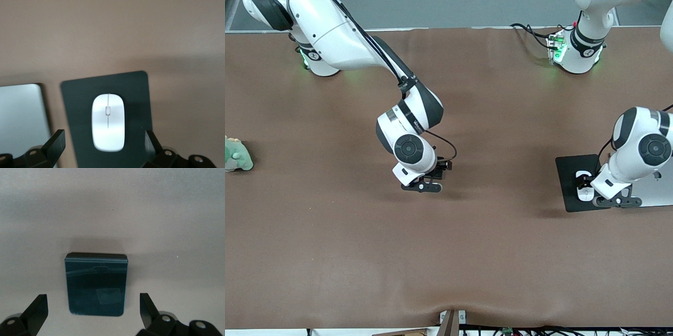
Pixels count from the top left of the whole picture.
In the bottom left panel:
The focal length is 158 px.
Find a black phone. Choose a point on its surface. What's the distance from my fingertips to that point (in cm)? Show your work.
Where the fingertips would meet: at (93, 296), depth ≈ 16.4 cm
Black phone: at (96, 284), depth ≈ 18.0 cm
Ahead = object depth − fingertip depth = 18.0 − 16.4 = 1.6 cm
Right of the fingertips ≈ 0.2 cm
Down from the fingertips ≈ -0.8 cm
Total distance = √(ahead² + right² + down²) = √(1.6² + 0.2² + (-0.8)²) = 1.8 cm
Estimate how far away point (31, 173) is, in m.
0.159
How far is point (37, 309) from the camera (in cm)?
12.7
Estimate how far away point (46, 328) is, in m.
0.233
